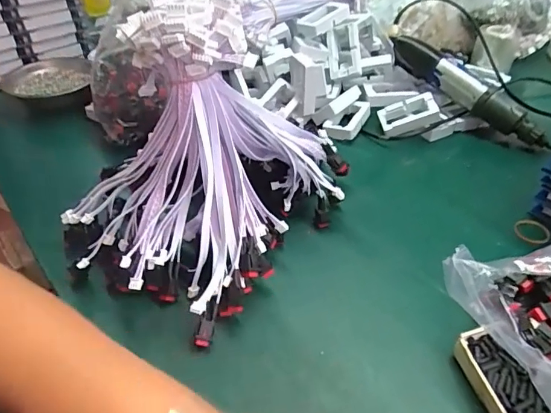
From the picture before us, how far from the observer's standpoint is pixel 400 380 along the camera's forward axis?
0.33 meters

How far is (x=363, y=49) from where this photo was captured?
62.3 cm

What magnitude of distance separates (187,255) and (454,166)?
0.31 m

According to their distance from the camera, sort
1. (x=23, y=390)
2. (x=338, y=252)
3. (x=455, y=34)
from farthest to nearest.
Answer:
(x=455, y=34) → (x=338, y=252) → (x=23, y=390)

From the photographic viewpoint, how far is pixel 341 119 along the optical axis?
1.880 ft

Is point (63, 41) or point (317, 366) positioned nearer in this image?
point (317, 366)

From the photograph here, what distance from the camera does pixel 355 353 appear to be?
1.148 feet

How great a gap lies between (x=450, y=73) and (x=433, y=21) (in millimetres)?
177

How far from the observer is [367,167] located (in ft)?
1.69

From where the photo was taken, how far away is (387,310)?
0.38 meters

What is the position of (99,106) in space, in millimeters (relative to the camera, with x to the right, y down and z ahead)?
(-211, -119, 550)

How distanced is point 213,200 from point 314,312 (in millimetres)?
125

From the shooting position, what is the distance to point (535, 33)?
26.74 inches

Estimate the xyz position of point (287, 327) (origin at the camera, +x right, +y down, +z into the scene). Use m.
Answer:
(0.010, 0.098, 0.366)

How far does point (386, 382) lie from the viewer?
0.33 metres

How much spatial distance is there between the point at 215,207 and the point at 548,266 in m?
0.25

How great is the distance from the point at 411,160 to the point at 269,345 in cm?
29.1

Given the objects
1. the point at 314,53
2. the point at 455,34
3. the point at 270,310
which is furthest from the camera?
the point at 455,34

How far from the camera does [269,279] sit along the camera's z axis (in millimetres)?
390

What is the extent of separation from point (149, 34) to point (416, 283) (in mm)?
295

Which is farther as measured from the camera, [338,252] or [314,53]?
[314,53]

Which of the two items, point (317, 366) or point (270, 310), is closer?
point (317, 366)

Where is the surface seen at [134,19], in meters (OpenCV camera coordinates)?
(-0.108, -0.142, 0.351)
